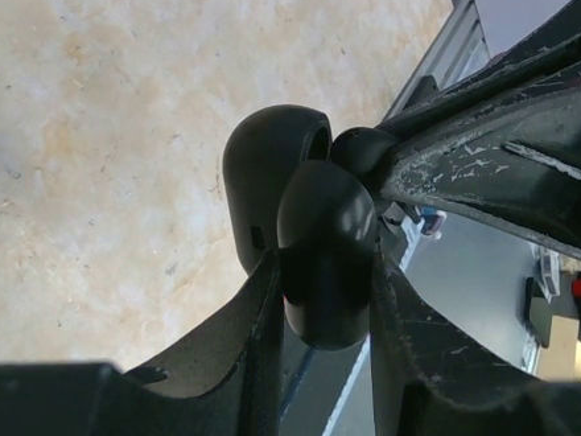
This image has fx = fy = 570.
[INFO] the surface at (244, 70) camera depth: 16 inches.
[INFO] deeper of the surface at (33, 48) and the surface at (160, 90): The surface at (160, 90).
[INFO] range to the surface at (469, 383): 3 inches.
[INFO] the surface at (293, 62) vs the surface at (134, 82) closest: The surface at (134, 82).
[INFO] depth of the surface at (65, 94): 12 inches.
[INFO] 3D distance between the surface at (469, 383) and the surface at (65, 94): 11 inches.
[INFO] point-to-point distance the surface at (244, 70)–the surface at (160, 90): 3 inches.
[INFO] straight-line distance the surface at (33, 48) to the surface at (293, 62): 8 inches.
